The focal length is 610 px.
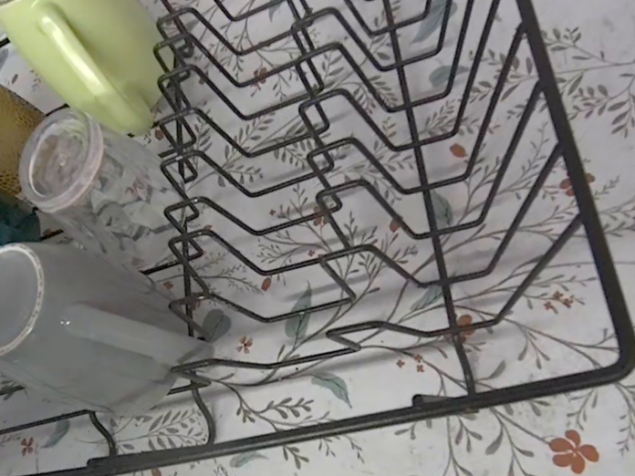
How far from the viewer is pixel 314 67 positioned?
415 mm

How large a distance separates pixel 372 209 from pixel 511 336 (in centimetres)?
10.5

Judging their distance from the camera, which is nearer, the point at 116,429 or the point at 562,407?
the point at 562,407

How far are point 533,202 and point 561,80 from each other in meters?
0.067

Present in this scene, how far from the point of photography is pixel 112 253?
1.199 feet

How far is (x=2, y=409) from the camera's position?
42.1cm

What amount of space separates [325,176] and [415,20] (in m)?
0.111

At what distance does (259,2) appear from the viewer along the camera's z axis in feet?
1.532

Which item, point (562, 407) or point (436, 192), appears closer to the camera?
point (562, 407)

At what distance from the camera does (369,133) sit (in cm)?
39.4

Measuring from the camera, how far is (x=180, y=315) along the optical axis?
1.111 ft

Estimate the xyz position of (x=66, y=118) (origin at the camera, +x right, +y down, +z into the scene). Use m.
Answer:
(-0.144, -0.062, 0.343)

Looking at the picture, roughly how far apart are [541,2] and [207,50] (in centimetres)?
21.0

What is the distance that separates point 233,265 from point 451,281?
0.457 ft

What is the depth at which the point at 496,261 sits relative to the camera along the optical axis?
13.14 inches

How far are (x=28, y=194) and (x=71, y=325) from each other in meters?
0.096

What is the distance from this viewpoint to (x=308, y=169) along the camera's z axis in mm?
400

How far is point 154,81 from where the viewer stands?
1.355ft

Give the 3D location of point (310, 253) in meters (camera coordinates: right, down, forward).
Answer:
(-0.006, 0.010, 0.378)

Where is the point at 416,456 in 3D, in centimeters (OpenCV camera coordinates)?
(5.0, 10.7, 31.5)
